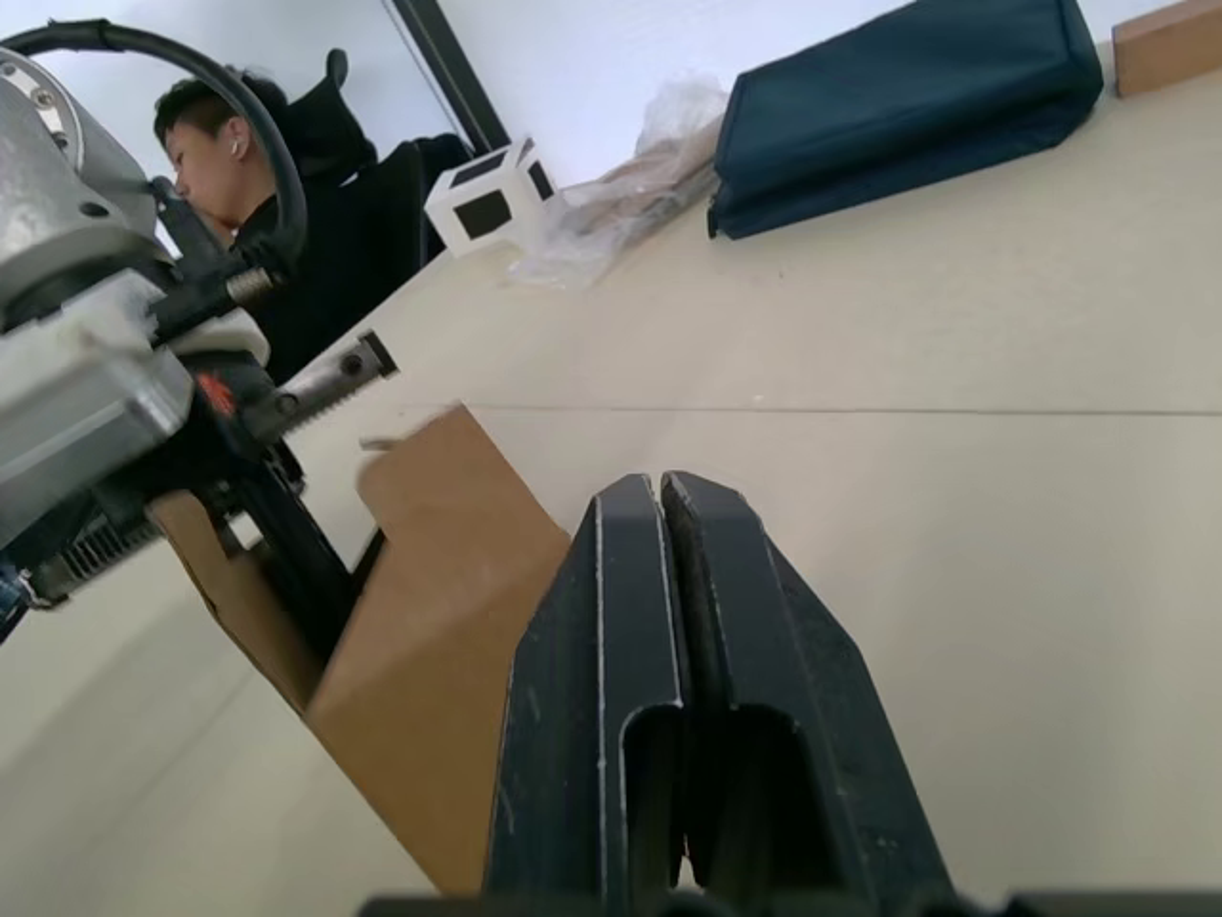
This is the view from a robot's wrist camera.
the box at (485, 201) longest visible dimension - 130 millimetres
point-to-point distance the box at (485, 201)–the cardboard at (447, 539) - 682 millimetres
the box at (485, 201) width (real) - 89 millimetres
